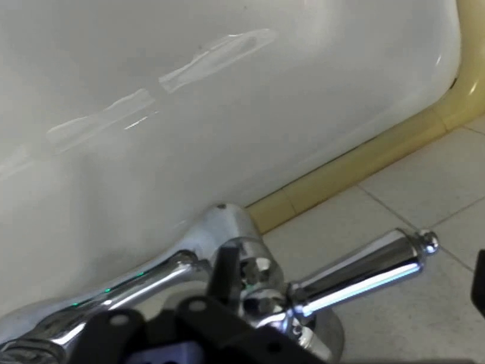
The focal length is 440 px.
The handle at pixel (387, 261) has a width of 1.6 centimetres.
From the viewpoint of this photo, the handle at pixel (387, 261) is 16.9 centimetres away.
